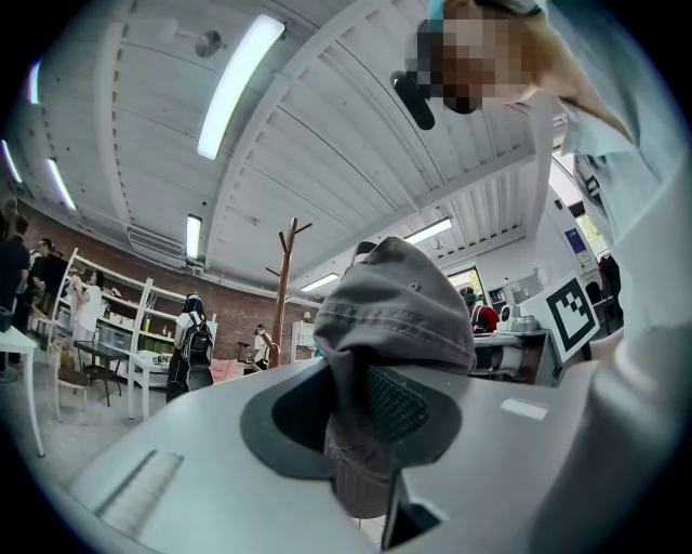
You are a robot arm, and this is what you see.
Q1. Checking: how far is the point at <238, 356> from the point at <361, 149>? Measure in cm. No need to be exact. Don't use digits.
A1. four hundred fifty-seven centimetres

Q2. Is the point at <238, 356> out past 600 centimetres from the camera? Write 1 for yes and 0 for no.
A2. 0

Q3. camera to the point at <360, 301> distance pls
Measure in cm. No need to be exact. Don't use digits.
A3. ten centimetres

Q4. What distance separates the point at <250, 210> from the point at <216, 365>? Measure in cm. No need to be exact. Don't use digits.
A4. two hundred sixty-seven centimetres

Q5. Tell me the distance from the viewpoint to the point at <361, 149>. Measure in cm. No need to be exact. Don't use digits.
A5. one hundred forty-two centimetres

Q6. Compute the depth of the point at <250, 242> in camera coordinates. Measure in cm. No need to be exact. Don't use digits.
A6. two hundred seventy-two centimetres

Q7. The point at <214, 315> or the point at <216, 365>: which one is farther away from the camera?
A7. the point at <214, 315>

Q8. Estimate the camera's range to the point at <250, 210>. Measure in cm. No need to be exact. Don't use digits.
A8. two hundred six centimetres

